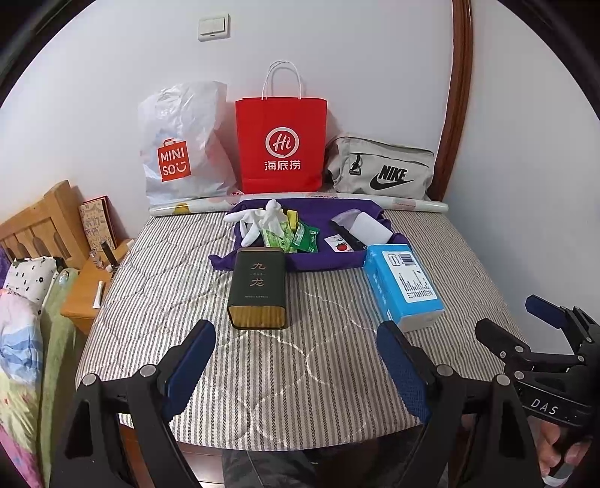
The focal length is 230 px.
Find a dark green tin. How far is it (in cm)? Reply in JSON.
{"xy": [258, 289], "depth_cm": 31.3}
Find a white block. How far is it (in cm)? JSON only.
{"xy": [369, 227], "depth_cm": 45.2}
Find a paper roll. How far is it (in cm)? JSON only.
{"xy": [412, 205], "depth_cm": 60.4}
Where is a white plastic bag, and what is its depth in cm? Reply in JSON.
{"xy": [180, 150], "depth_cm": 45.2}
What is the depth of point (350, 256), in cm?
41.7
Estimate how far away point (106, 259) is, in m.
0.628
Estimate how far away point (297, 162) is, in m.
0.575
